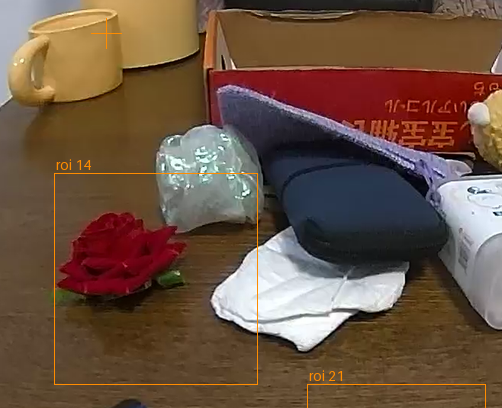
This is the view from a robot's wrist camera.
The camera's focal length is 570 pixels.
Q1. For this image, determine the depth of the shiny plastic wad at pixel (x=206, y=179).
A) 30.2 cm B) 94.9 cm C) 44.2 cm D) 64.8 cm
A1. A

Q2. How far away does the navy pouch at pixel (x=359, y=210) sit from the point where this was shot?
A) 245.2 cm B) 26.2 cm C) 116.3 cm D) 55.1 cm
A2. B

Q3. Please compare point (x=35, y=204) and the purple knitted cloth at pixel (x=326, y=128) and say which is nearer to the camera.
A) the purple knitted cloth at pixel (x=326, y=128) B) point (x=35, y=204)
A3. A

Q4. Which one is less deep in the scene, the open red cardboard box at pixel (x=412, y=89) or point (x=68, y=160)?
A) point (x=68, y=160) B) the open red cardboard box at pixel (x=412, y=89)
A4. B

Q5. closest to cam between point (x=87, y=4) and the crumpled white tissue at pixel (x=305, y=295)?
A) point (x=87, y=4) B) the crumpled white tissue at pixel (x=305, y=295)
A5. B

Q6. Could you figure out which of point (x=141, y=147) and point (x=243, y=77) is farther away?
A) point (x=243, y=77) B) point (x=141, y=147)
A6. B

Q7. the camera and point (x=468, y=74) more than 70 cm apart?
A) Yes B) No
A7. B

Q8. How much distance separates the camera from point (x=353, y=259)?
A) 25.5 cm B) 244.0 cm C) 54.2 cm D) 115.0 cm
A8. A

